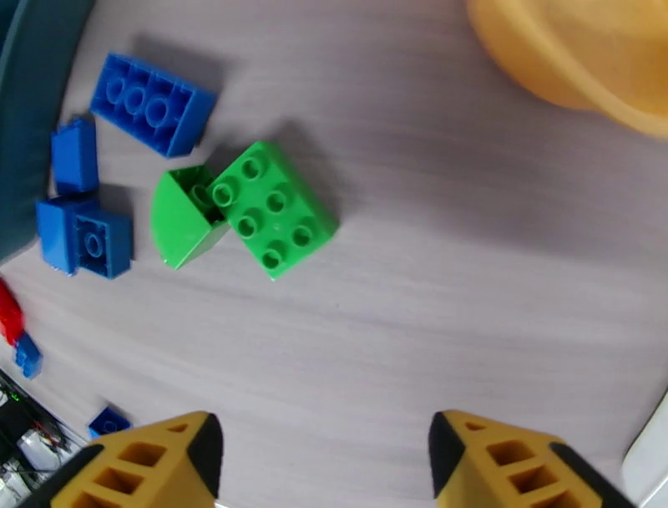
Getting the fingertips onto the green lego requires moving 1.3in to the left, 1.6in up and 2.7in forward.
